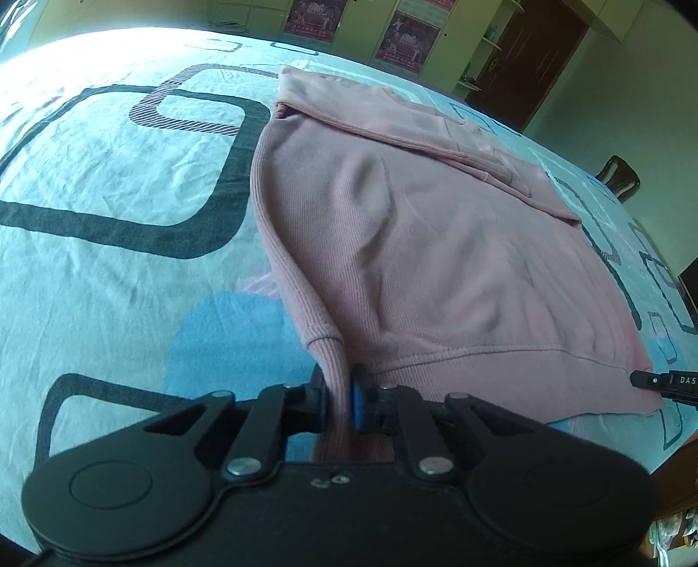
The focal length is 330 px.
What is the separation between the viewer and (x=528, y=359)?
8.05 inches

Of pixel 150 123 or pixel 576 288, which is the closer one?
pixel 150 123

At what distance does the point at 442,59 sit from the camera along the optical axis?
2.102 m

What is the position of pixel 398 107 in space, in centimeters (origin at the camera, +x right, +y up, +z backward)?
(8.5, 28.6, -42.9)

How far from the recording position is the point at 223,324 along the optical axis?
0.495 feet

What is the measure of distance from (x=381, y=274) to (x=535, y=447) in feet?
0.514

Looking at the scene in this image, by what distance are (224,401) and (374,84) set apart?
614 mm

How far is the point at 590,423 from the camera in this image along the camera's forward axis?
19.4 cm

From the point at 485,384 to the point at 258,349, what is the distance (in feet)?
0.439

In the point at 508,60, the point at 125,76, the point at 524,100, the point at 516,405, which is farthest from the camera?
the point at 524,100

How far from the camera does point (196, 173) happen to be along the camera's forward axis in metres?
0.210

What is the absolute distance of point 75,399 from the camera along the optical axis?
0.332 feet

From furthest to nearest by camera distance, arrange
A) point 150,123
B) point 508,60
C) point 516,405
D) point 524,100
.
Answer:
point 524,100 → point 508,60 → point 150,123 → point 516,405

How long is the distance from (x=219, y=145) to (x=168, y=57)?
0.334 m

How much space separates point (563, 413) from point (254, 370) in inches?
8.39

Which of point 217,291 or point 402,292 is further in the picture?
point 402,292

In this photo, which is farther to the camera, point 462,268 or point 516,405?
point 462,268

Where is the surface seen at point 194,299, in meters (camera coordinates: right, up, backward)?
(-0.075, -0.001, -0.154)

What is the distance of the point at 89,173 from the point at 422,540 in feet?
0.900

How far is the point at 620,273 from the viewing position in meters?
0.427

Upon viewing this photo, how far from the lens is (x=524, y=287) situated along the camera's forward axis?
9.85 inches

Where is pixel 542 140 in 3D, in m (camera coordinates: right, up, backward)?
(2.247, 1.761, -2.858)

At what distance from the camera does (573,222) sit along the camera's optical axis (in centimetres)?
43.8
